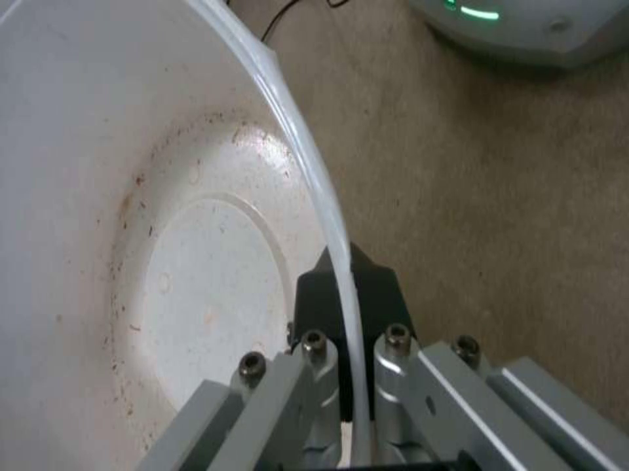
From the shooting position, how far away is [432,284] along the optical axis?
28.74 inches

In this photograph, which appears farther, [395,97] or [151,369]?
[395,97]

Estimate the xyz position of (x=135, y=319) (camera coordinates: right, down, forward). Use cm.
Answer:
(-12.0, 4.0, 21.5)

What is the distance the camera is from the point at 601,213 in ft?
1.838

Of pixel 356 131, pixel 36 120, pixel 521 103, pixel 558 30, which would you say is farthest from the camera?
pixel 356 131

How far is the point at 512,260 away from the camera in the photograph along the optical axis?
0.638 m

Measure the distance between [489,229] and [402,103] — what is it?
29.3 centimetres

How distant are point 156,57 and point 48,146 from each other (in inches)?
3.00

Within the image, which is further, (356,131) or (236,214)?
(356,131)

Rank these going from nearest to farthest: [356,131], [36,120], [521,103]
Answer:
[36,120], [521,103], [356,131]

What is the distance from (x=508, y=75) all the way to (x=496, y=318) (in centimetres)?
36.9

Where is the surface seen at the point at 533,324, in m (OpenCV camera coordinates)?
(0.424, 0.123, 0.620)

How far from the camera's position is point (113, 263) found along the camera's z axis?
21.5cm

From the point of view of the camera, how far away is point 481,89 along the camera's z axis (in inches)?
26.31

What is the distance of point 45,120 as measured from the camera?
17.4 cm

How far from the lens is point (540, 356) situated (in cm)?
61.5

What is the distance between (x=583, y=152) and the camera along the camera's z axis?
1.884 feet

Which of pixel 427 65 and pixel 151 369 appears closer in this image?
pixel 151 369

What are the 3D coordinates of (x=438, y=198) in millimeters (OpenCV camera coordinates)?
(278, -69, 719)

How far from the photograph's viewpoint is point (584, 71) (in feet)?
1.873

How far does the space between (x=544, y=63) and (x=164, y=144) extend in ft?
2.046

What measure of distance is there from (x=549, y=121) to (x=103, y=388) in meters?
0.743

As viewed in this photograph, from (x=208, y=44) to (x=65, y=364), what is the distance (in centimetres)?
17.5
